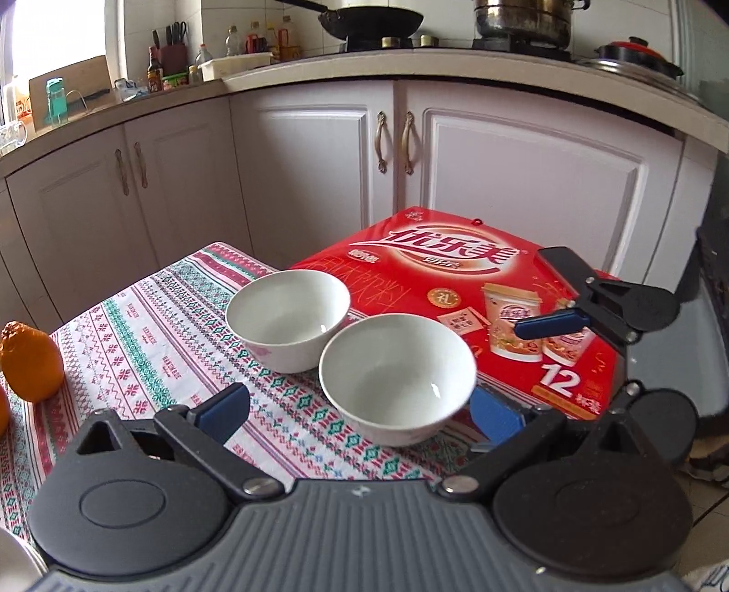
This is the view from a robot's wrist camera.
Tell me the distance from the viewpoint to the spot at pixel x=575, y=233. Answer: 55.8 centimeters.
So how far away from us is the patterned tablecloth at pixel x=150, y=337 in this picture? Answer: 33.5 centimeters.
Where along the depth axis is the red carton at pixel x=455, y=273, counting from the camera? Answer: 44.2 centimeters.
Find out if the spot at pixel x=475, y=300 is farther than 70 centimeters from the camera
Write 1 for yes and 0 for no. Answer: 0
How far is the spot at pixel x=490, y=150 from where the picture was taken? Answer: 58.3 centimeters.
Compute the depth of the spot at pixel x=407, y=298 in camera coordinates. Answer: 39.8 centimeters.
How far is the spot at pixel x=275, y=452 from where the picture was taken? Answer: 23.2 centimeters.
